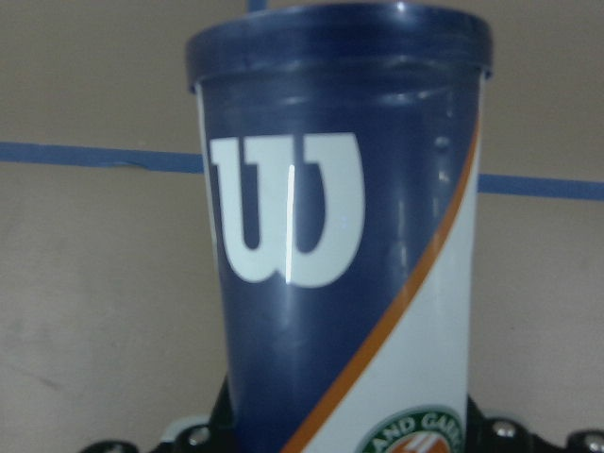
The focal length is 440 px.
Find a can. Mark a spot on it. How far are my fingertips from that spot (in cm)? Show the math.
Where the fingertips would meet: at (336, 385), depth ~ 16.0 cm
Can: at (341, 109), depth ~ 8.4 cm
Ahead = object depth - fingertip depth = 8.4 - 16.0 = -7.6 cm
Right of the fingertips ~ -0.5 cm
Down from the fingertips ~ -8.1 cm
Distance = sqrt(ahead**2 + right**2 + down**2) = sqrt((-7.6)**2 + (-0.5)**2 + (-8.1)**2) = 11.1 cm
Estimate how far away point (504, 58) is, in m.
0.217
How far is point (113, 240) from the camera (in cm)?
22.4
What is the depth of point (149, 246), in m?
0.225
